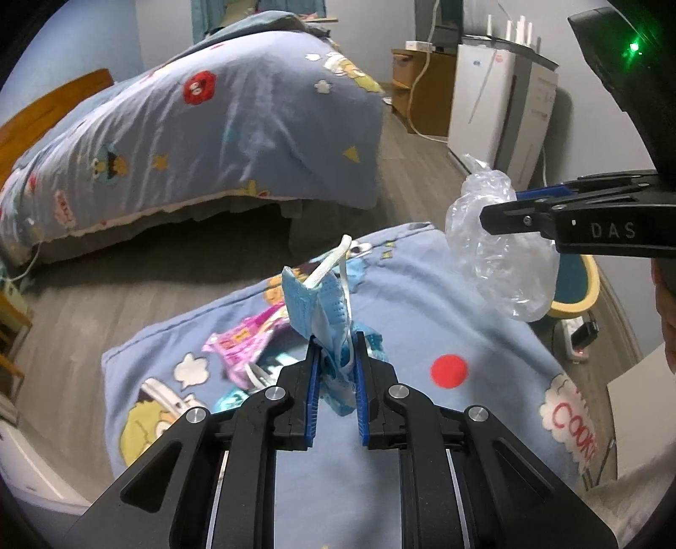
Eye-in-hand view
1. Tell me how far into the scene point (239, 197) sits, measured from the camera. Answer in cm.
About 52.8 cm from the camera.
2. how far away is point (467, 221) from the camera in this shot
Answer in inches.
I'd estimate 5.7 in.
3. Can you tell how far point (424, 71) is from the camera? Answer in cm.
93.9 cm from the camera.
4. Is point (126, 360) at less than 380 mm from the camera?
yes
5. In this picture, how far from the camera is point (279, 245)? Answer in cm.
It's about 68.5 cm away.
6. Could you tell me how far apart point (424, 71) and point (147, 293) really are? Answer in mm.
It's about 1493 mm.
